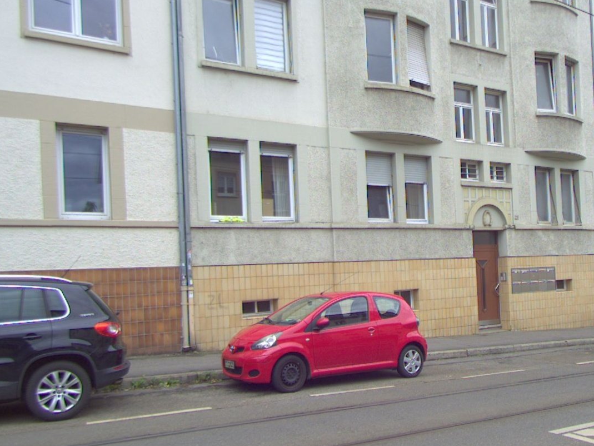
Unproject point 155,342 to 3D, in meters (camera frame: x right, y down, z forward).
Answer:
(-2.74, 2.26, 10.96)

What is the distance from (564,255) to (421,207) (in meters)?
5.54

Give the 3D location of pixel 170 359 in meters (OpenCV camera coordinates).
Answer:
(-2.24, 2.35, 9.94)

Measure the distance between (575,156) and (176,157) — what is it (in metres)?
12.5

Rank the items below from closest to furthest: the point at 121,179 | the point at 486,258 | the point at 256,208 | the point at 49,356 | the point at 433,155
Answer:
the point at 49,356
the point at 121,179
the point at 256,208
the point at 433,155
the point at 486,258

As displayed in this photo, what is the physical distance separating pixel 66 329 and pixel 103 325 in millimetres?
413

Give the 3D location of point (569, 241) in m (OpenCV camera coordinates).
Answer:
(8.58, 0.52, 16.44)

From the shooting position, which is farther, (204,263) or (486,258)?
(486,258)

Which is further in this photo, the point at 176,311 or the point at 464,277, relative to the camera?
the point at 464,277

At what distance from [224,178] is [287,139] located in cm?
527

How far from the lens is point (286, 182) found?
12.8 m

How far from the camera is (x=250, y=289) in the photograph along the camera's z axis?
39.0 ft

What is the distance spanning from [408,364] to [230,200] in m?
9.73

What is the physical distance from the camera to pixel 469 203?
48.4 feet

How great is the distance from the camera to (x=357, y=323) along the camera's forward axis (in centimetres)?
871

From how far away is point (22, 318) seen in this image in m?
6.89

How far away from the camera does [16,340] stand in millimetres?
6601

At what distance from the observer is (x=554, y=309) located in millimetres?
15841

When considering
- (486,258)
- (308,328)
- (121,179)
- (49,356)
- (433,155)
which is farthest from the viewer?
(486,258)

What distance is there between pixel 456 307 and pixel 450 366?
4704 millimetres

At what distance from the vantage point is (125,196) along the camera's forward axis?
11052mm

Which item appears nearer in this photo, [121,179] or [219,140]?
[121,179]

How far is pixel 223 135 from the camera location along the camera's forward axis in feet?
40.0
